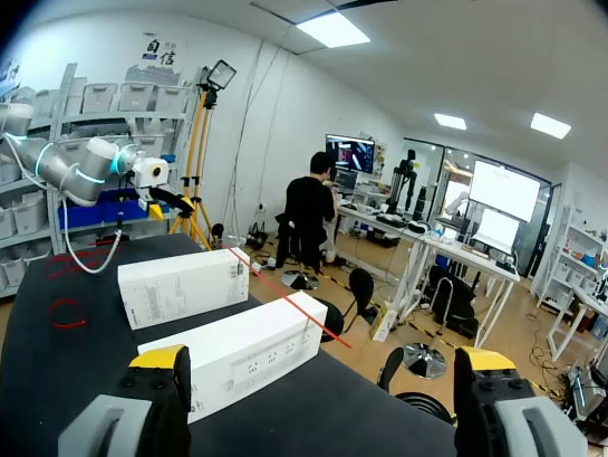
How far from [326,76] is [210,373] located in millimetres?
3902

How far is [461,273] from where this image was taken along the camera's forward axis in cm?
246.0

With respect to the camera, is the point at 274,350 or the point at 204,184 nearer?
the point at 274,350

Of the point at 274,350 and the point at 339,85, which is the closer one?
the point at 274,350

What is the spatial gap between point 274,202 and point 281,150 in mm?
742

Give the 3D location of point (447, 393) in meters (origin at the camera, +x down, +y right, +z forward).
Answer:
(1.023, 0.890, 0.992)

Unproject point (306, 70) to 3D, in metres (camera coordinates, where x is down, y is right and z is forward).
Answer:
(-2.278, -0.016, 2.849)

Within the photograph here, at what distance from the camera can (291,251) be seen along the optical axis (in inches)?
75.52

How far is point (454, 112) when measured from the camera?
3.086 m

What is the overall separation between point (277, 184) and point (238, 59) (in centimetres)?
179.4

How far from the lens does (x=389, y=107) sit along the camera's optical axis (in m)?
4.155

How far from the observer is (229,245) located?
7.233 ft

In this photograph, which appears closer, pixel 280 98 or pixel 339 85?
pixel 280 98

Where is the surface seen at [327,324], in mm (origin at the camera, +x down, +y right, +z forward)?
(454, 107, 1047)

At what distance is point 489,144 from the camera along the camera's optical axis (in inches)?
145.33

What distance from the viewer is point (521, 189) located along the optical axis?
1.223 metres

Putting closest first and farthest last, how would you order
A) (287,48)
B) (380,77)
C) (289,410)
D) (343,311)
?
(289,410), (343,311), (287,48), (380,77)

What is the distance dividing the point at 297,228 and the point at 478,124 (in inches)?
154.41

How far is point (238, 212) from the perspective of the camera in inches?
114.24

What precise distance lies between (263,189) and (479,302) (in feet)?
10.598

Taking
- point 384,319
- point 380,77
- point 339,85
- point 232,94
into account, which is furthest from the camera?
point 339,85

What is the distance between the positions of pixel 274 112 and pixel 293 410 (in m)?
3.114

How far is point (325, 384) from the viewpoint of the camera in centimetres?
31.6
